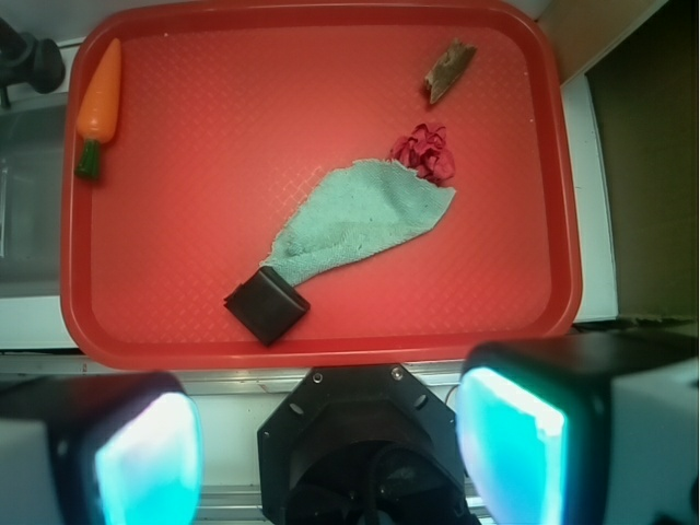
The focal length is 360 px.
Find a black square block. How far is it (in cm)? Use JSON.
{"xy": [266, 305], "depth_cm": 27.4}
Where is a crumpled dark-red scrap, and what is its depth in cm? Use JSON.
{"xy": [427, 151], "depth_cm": 27.0}
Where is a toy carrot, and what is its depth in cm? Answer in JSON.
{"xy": [97, 104], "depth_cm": 28.2}
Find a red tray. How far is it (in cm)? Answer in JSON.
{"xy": [328, 352], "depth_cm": 27.8}
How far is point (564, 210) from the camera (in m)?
0.287
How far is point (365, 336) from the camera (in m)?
0.290
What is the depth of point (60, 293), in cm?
27.5
